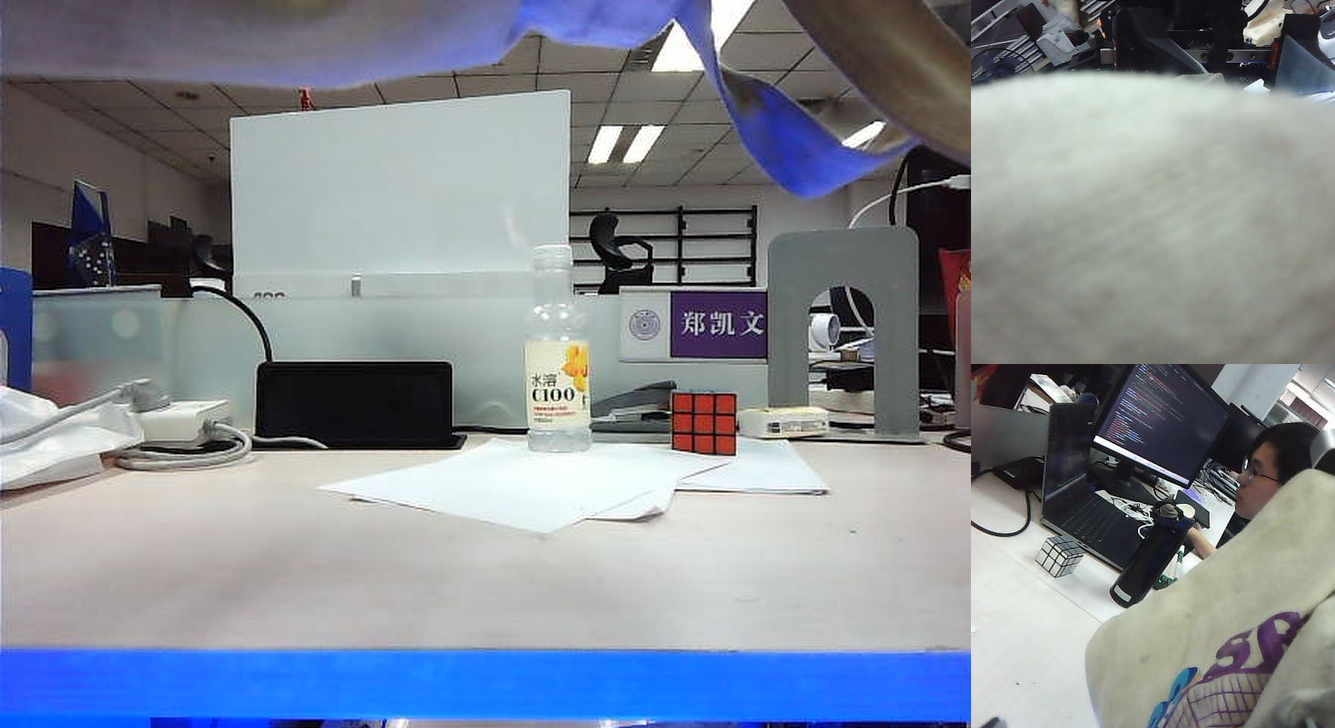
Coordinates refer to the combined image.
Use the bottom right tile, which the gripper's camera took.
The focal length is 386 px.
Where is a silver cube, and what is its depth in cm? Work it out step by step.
Pixel: (1059, 556)
Endpoints: (1044, 544), (1075, 567)
Size in the image = sqrt((1075 - 1044)^2 + (567 - 544)^2) = 39 px
True size: about 7.7 cm
Distance from the camera = focal length * true size / size in the image = 386 * 7.7 / 39 = 76.2 cm
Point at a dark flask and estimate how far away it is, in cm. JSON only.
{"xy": [1151, 556], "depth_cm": 79.8}
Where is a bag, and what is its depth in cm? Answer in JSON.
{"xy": [1294, 621], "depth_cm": 13.9}
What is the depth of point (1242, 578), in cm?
19.2
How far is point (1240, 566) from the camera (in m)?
0.199
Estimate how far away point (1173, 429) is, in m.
1.436
